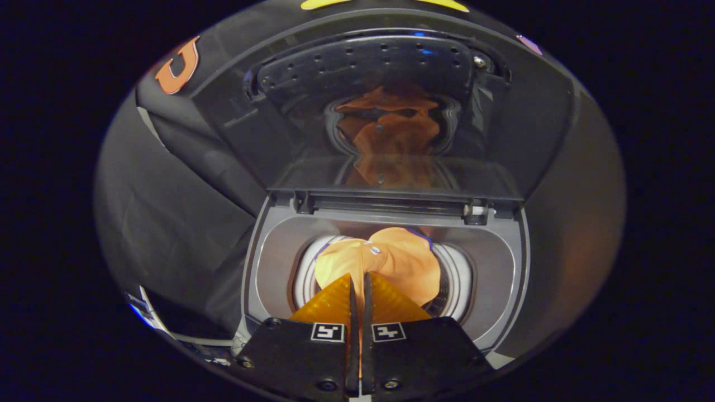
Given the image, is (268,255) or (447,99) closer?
(447,99)

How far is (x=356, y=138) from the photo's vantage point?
14.6 cm

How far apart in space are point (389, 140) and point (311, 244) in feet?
0.701

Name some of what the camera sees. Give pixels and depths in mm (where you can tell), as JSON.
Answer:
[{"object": "raised lid", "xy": [385, 111], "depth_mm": 116}, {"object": "orange garment", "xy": [390, 259]}]

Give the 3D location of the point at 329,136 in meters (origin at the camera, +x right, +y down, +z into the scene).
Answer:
(-0.029, -0.067, 0.146)

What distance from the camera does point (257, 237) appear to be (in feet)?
0.780

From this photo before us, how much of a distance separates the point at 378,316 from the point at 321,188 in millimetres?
177

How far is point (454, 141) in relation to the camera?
0.128m

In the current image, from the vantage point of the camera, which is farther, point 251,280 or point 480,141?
point 251,280

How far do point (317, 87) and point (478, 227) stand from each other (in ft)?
0.709

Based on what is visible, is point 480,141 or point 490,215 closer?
point 480,141

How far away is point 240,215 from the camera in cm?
82.5

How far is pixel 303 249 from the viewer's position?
26.8 centimetres

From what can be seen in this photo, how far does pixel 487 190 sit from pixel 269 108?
9.36 inches

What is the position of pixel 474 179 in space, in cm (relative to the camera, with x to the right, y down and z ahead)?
(11.5, -2.8, 15.8)

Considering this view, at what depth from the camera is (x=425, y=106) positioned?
105 mm

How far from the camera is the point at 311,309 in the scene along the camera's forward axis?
0.266 ft

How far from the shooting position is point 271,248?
0.234 m
